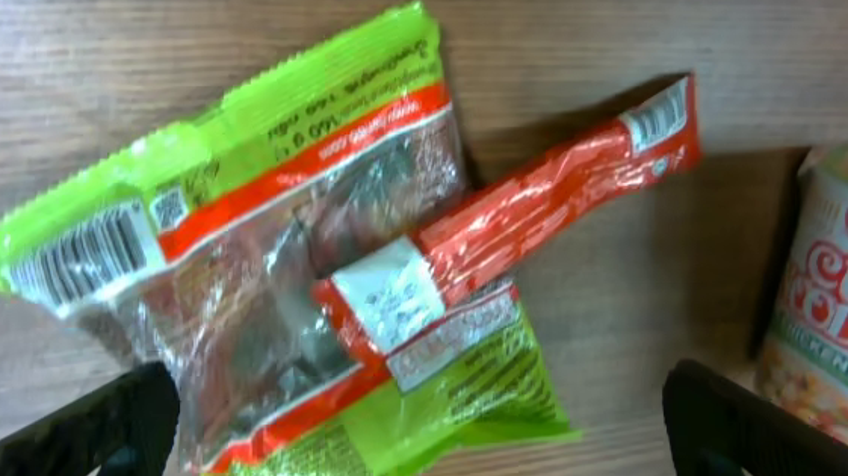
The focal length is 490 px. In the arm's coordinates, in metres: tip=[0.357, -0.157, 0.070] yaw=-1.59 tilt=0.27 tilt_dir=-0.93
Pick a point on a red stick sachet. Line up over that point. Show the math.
Red stick sachet: at (386, 295)
Where the gripper would land: (382, 279)
Offset right in the picture ≈ 0.001 m
Offset up in the picture ≈ -0.005 m
Picture right, in the arm's axes = (cos(yaw), sin(yaw)) = (cos(-1.59), sin(-1.59)) = (-0.019, -1.000)
Picture up, in the arm's axes = (-sin(yaw), cos(yaw)) = (1.000, -0.019)
Move = offset right × picture right + offset up × picture up = 0.001 × (-0.019, -1.000) + (-0.005) × (1.000, -0.019) = (-0.005, -0.001) m
Goal = tip + move = (0.357, -0.157) + (-0.005, -0.001) = (0.352, -0.158) m
Distance to move = √((-0.005)² + (-0.001)²) = 0.005 m
Lined up to begin with (within 0.02 m)? 0.005 < 0.02, so yes
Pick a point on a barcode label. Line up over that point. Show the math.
Barcode label: at (655, 121)
Where the gripper would land: (382, 279)
Offset right in the picture ≈ 0.092 m
Offset up in the picture ≈ 0.044 m
Picture right, in the arm's axes = (cos(yaw), sin(yaw)) = (cos(-1.59), sin(-1.59)) = (-0.019, -1.000)
Picture up, in the arm's axes = (-sin(yaw), cos(yaw)) = (1.000, -0.019)
Move = offset right × picture right + offset up × picture up = 0.092 × (-0.019, -1.000) + 0.044 × (1.000, -0.019) = (0.042, -0.093) m
Goal = tip + move = (0.357, -0.157) + (0.042, -0.093) = (0.399, -0.250) m
Distance to move = √(0.042² + (-0.093)²) = 0.102 m
Lined up to begin with (within 0.02 m)? 0.102 ≥ 0.02, so no
